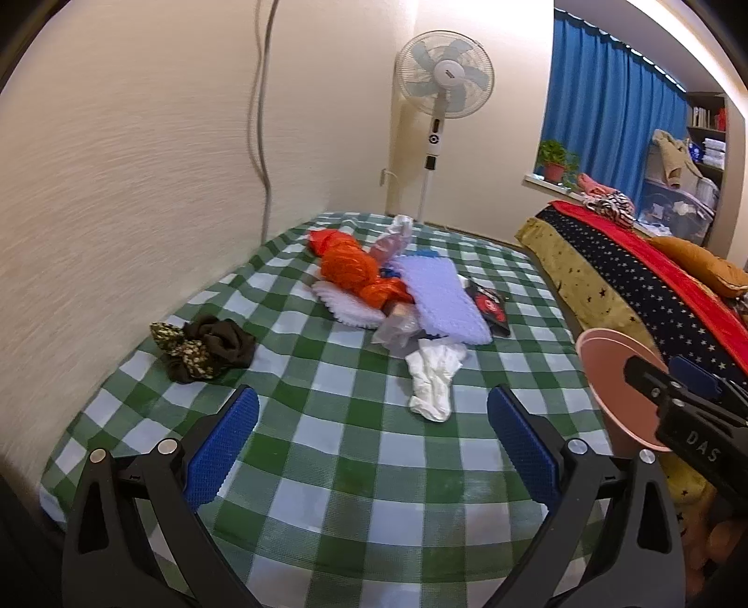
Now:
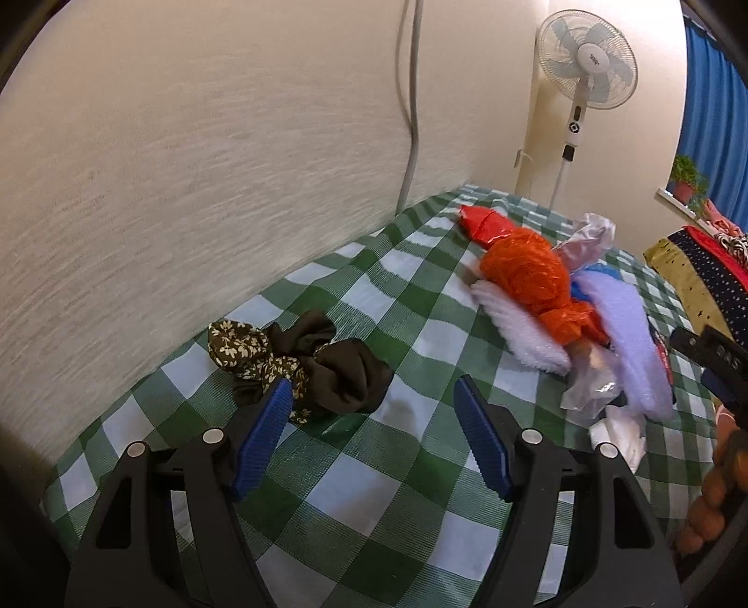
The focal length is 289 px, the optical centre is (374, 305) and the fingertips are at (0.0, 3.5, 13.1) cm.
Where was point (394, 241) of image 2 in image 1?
[257, 267]
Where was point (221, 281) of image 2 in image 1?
[148, 307]
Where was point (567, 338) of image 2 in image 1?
[379, 303]
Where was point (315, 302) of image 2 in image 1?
[208, 311]
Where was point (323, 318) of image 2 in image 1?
[213, 317]
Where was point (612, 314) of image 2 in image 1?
[414, 280]
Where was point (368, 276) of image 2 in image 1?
[239, 291]
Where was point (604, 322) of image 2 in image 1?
[407, 287]
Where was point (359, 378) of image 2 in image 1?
[232, 338]
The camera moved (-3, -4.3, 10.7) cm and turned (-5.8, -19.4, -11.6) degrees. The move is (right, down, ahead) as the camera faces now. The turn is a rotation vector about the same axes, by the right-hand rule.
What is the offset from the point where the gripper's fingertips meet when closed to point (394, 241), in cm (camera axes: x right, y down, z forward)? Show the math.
In image 1: (257, 267)
Lens distortion: too large to triangulate
Depth by eye: about 25.5 cm
Right of the camera: about 1.8 cm
Down from the camera: about -5.8 cm
From the fingertips = (right, down, depth) - fingertips = (1.8, -5.8, 25.5) - (0.0, 3.5, 13.1) = (1.8, -9.3, 12.4) cm
Is that point where the fingertips would close? no
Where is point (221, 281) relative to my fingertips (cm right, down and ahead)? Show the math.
In image 1: (148, 307)
Lens distortion: too large to triangulate
Depth by eye: about 17.0 cm
Right of the camera: about -10.1 cm
Down from the camera: about -1.6 cm
From the fingertips = (right, down, depth) - fingertips = (-10.1, -1.6, 17.0) - (0.0, 3.5, 13.1) = (-10.1, -5.1, 3.9) cm
Is that point where the fingertips would close? no
